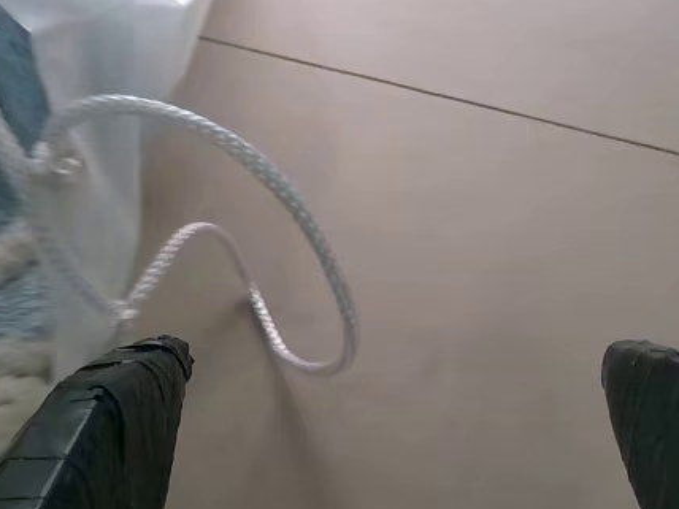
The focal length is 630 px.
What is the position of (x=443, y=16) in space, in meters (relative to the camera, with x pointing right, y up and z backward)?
(0.039, 0.089, -0.241)

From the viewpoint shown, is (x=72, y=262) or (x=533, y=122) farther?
(x=533, y=122)

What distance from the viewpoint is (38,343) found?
14.8 centimetres

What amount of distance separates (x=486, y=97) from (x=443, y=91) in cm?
1.4

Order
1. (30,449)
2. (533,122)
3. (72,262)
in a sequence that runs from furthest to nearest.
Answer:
(533,122) → (72,262) → (30,449)

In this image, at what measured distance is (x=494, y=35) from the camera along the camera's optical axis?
0.232 metres

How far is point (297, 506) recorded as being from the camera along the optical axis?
0.137 m

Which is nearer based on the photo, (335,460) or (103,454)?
(103,454)

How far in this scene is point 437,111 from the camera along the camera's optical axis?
20.8cm

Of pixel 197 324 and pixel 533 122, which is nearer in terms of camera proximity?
pixel 197 324

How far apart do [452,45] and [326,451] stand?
0.514 ft

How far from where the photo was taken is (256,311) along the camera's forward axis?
15.7cm

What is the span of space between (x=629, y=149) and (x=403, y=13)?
0.333ft

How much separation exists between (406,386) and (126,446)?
8.4cm

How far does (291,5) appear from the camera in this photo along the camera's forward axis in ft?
0.818

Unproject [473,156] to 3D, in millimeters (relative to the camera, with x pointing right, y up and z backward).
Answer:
(41, 30, -193)

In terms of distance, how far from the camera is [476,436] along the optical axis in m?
0.138

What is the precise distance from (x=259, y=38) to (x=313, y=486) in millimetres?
167

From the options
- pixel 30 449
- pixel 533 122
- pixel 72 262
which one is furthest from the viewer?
pixel 533 122

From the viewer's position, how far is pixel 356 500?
0.449 ft

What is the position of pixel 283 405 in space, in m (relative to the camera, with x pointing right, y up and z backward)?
(-0.013, -0.035, -0.144)

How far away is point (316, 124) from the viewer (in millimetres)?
204
